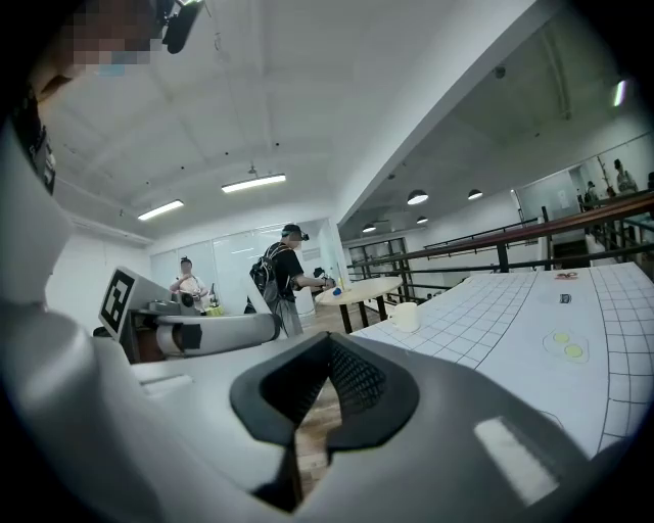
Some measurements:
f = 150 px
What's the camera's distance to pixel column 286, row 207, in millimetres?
3769 millimetres

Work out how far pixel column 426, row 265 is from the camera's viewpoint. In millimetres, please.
7471 millimetres

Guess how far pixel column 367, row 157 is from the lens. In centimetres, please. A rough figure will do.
205 centimetres

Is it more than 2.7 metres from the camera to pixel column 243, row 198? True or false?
true

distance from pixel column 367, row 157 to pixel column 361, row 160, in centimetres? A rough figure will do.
20 centimetres

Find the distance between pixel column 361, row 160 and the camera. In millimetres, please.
2232 millimetres

